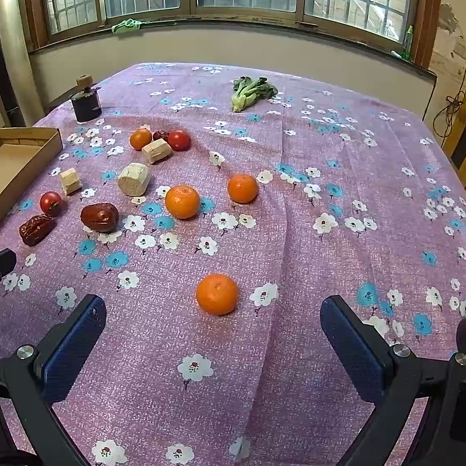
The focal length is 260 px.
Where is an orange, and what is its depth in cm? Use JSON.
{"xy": [216, 292], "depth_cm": 19.0}
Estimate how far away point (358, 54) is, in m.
0.905
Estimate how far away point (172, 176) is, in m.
0.313
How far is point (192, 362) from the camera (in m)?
0.172
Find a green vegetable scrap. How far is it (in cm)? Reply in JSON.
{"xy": [250, 90], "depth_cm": 45.1}
